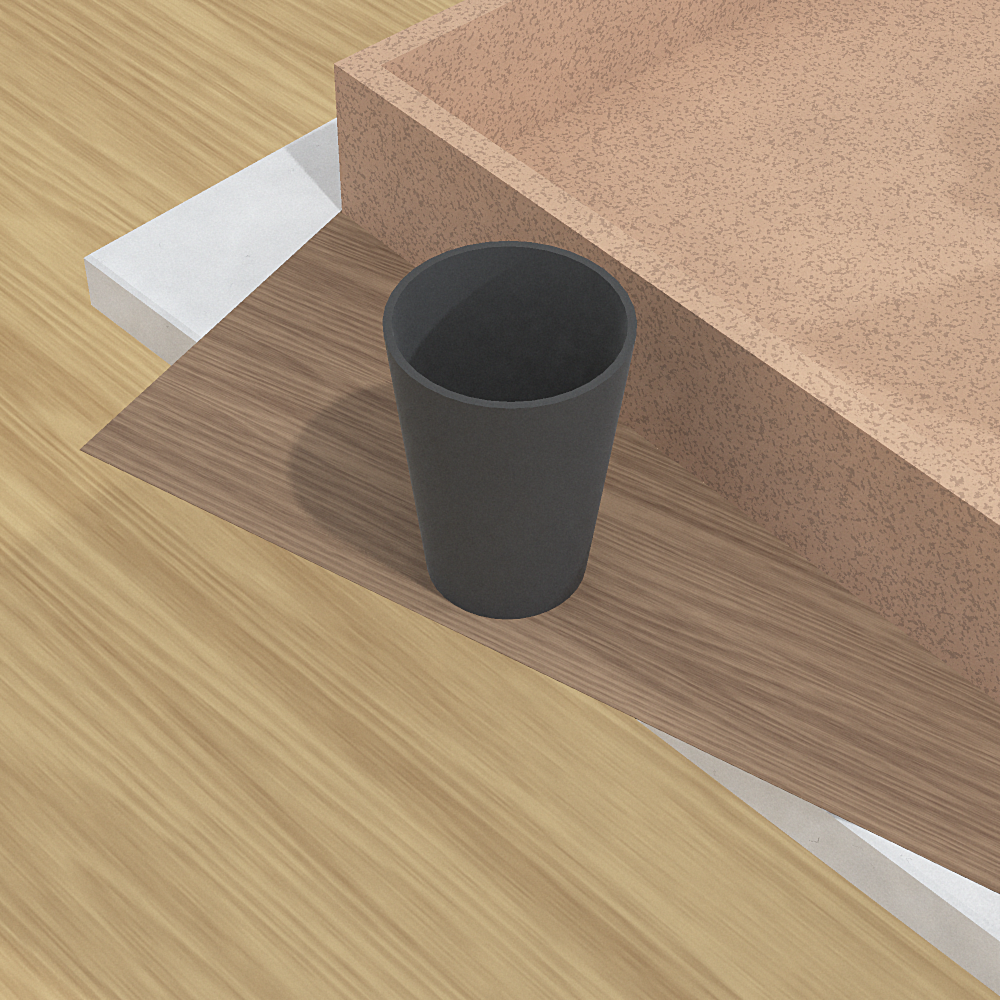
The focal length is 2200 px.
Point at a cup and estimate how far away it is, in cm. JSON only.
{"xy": [500, 457], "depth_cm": 70.5}
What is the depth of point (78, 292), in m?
1.912
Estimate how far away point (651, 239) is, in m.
0.919
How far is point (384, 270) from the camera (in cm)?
90.9
